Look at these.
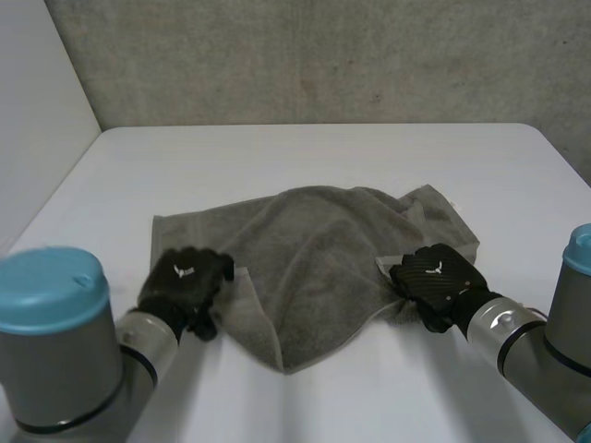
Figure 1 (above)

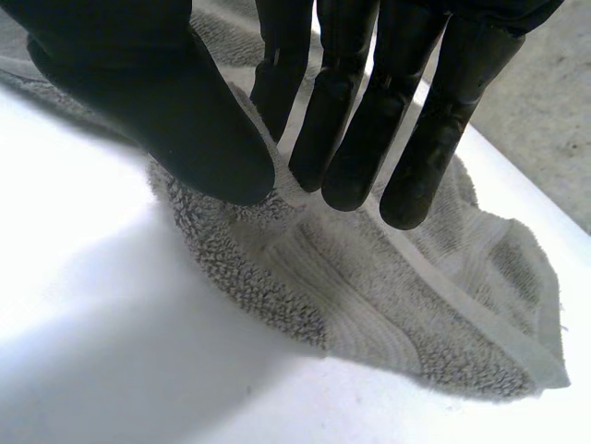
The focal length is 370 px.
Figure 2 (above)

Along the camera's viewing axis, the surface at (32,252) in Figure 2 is 145 mm out.
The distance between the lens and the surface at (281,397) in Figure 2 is 158 mm.
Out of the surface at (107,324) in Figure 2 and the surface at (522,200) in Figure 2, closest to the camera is the surface at (107,324) in Figure 2.
